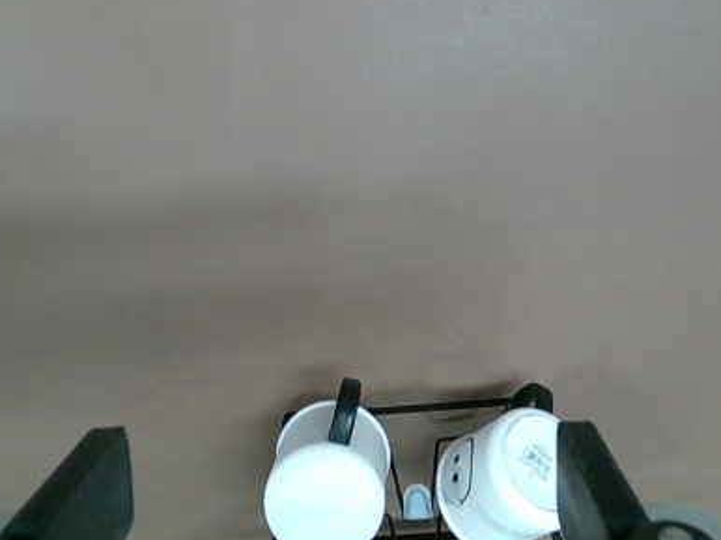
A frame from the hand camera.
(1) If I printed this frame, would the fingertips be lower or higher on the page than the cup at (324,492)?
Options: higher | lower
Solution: higher
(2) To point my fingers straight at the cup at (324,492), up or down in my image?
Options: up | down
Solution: down
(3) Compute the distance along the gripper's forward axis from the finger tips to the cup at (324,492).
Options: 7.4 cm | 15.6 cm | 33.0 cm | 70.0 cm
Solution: 33.0 cm
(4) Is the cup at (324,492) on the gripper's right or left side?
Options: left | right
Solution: left
